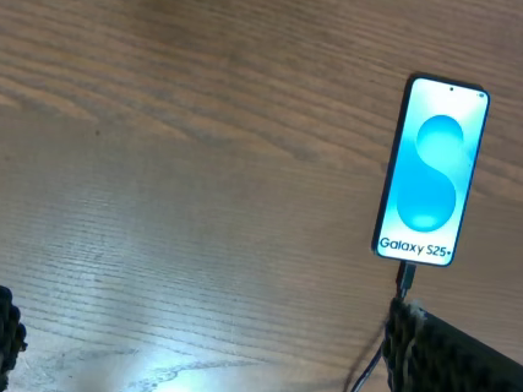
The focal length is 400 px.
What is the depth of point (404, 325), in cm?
9.2
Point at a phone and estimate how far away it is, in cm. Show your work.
Location: (440, 128)
Endpoints: (410, 260), (450, 80)
Apparent span = sqrt((450 - 410)^2 + (260 - 80)^2) = 184 px
True span: about 15.8 cm
Depth = focal length * true span / apparent span = 400 * 15.8 / 184 = 34.3 cm
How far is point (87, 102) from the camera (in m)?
0.31
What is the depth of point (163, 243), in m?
0.33
